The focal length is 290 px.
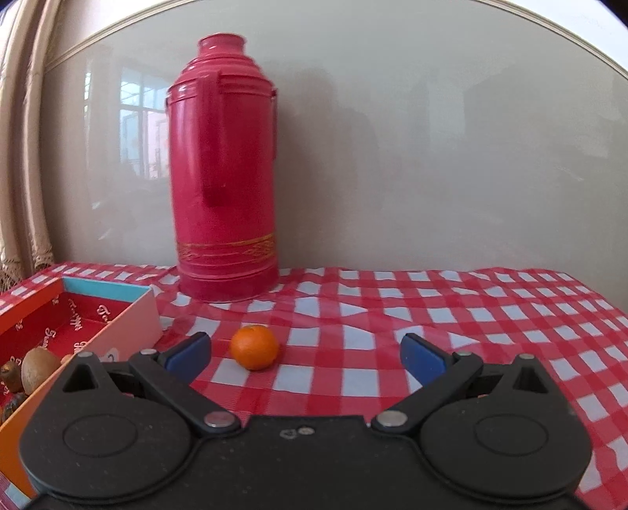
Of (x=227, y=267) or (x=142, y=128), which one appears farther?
(x=142, y=128)

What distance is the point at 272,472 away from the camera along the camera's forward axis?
0.137 ft

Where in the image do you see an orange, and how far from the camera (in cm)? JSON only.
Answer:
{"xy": [254, 346], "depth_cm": 23.3}

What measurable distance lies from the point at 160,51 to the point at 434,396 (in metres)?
0.63

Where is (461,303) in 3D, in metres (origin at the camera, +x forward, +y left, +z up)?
(0.338, -0.199, -0.049)

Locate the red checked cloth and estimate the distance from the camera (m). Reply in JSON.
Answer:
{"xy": [471, 314], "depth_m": 0.314}

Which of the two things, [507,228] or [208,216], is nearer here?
[208,216]

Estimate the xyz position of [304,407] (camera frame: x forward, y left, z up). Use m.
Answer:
(0.200, 0.002, -0.106)

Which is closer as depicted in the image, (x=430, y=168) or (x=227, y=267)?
(x=227, y=267)

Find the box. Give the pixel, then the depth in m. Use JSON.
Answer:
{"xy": [130, 326], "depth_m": 0.223}

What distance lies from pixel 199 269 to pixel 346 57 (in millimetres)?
393

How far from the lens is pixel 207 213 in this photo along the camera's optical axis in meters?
0.33

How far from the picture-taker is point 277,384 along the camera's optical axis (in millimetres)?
225

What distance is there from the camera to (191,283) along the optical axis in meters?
0.36

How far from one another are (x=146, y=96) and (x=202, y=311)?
0.43 m

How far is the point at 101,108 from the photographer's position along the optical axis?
43.1 centimetres

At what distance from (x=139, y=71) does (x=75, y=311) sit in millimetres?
455

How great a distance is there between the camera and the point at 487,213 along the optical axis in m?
0.43

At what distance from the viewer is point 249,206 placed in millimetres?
343

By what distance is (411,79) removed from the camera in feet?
1.24
